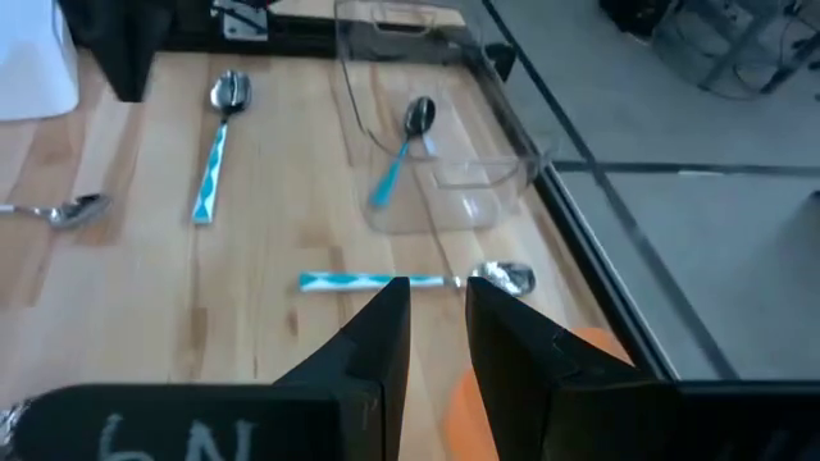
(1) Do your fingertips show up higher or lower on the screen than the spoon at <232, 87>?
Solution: lower
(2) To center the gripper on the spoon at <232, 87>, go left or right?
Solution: left
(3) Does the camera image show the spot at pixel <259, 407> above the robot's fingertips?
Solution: no
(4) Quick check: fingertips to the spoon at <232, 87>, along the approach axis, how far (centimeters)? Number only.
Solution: 37.2
